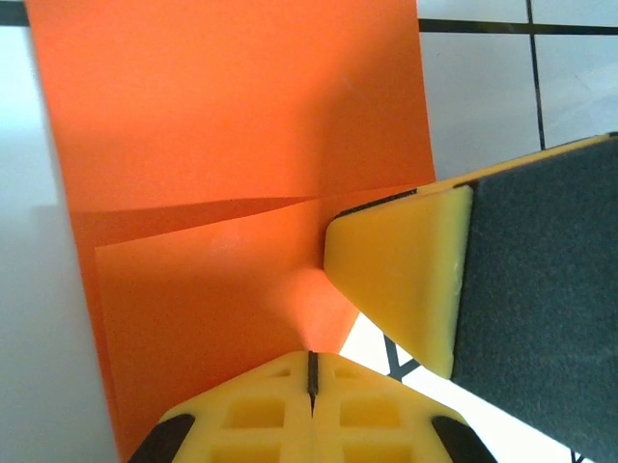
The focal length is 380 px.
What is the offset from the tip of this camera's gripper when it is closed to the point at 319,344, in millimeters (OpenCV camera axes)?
(2, -6, 4)

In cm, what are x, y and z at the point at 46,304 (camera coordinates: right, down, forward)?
(-4.6, 1.2, 6.7)

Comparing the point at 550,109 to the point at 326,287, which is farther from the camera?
the point at 550,109

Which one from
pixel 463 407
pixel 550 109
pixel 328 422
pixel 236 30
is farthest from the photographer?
pixel 550 109

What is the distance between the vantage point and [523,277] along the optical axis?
0.061 m

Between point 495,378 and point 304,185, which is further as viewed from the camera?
point 304,185

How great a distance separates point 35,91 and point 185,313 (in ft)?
0.158

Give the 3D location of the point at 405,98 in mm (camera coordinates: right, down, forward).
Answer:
(29, -39, 111)

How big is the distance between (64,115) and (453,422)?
8.5 cm

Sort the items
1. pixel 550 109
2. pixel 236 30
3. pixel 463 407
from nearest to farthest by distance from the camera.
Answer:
pixel 236 30, pixel 463 407, pixel 550 109

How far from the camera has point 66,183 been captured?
0.067 metres

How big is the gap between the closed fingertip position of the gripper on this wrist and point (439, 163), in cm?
7.5

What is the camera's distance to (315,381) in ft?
0.248

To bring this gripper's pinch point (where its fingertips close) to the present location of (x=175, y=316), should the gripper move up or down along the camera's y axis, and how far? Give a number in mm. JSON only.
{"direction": "up", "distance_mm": 17}

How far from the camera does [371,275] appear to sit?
8.0 cm

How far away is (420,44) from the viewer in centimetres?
11.4

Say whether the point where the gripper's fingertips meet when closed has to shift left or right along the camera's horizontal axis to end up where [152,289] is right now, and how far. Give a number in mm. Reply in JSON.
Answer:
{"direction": "left", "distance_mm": 32}

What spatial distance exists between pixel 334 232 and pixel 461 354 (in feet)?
0.127

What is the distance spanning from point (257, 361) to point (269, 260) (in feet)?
0.077

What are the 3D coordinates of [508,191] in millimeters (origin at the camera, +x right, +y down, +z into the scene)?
(32, -7, 60)

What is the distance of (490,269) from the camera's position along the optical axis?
2.48 inches

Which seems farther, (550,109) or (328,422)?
(550,109)

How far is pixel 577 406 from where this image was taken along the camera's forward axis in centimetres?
6.1

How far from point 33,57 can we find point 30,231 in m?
0.029

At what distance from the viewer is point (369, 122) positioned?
104 millimetres

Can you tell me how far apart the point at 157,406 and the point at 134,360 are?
1.1 cm

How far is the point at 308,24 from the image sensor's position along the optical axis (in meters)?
0.092
